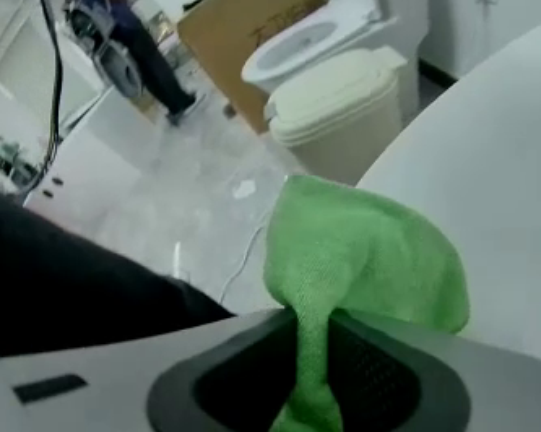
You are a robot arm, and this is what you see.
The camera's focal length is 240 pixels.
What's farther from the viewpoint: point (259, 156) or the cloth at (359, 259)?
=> I'd go with point (259, 156).
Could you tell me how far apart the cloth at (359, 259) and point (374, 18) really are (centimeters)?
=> ~71.9 centimeters
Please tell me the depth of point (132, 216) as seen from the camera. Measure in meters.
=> 1.575 meters.
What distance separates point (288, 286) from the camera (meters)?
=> 0.106 meters, roughly.
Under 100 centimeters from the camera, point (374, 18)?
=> yes
